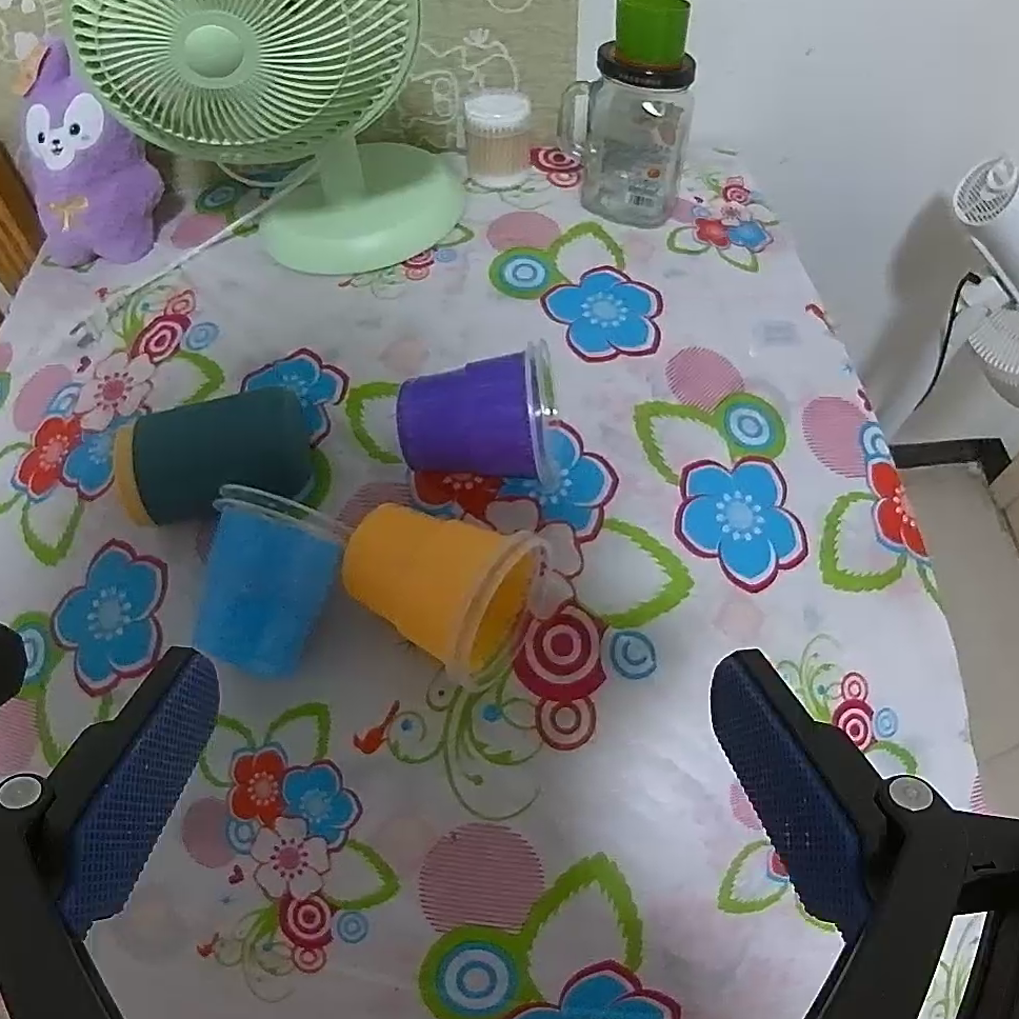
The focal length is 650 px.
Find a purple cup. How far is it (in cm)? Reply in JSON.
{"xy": [473, 416], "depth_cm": 33.1}
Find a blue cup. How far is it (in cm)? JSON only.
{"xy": [264, 584], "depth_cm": 28.7}
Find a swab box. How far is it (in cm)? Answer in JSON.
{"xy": [494, 137], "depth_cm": 48.2}
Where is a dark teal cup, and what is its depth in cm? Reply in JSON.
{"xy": [222, 453], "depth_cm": 34.1}
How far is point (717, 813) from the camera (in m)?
0.270
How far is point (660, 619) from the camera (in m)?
0.325
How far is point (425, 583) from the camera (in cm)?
28.4
